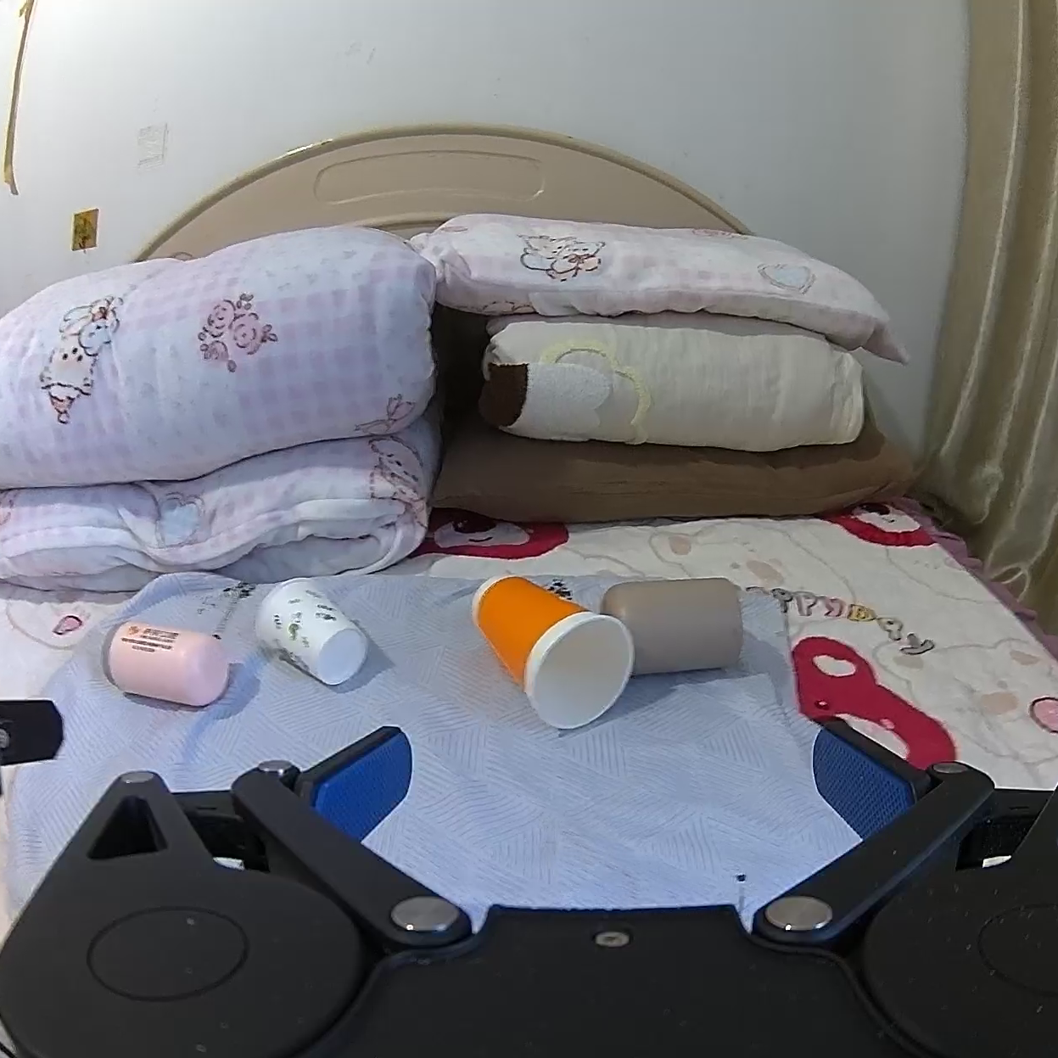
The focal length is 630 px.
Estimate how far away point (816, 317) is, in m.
0.737
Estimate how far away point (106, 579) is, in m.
0.567
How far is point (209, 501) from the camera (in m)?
0.579
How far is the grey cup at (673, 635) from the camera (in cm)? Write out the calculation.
True size ≈ 7.5 cm
Edges: (669, 579), (676, 671)
Size in pixels = √((676 - 669)² + (671 - 579)²) = 92 px
Depth = focal length × true size / size in pixels = 630 × 7.5 / 92 = 51.4 cm
